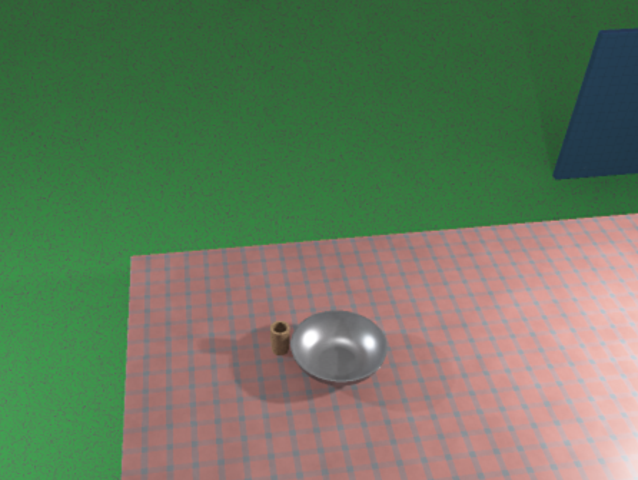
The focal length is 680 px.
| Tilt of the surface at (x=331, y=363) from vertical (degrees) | 90 |
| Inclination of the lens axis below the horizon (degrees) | 39 |
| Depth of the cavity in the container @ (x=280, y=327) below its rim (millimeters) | 45 |
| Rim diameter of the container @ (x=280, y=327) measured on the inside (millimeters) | 24 |
